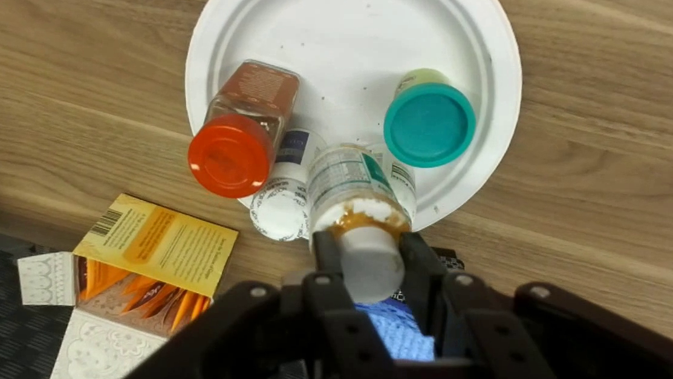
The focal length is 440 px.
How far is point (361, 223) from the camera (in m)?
0.171
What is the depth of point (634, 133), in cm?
29.2
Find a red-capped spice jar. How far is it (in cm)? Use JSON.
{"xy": [236, 142], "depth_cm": 22.4}
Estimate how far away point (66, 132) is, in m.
0.372
